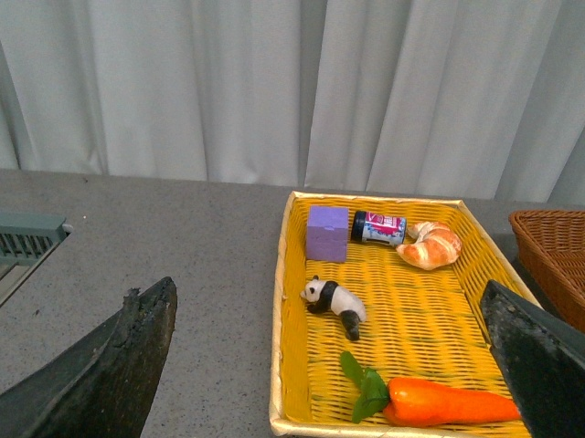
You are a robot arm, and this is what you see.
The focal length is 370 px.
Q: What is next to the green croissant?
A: The croissant is golden brown and white, not green, and a can is next to it.
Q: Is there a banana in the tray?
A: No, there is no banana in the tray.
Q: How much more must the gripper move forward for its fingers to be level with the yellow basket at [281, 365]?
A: approx. 133 mm
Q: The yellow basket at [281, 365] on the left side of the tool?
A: yes
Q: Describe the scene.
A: A yellow tray holding a purple box, a can, a croissant, a toy panda and a carrot sits on a grey surface. A brown woven basket is partly visible on the right, and a grey slatted object is on the left. Pale curtains hang behind, and dark gripper fingers show at both sides.
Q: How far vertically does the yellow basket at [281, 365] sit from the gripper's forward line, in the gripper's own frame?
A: down 197 mm
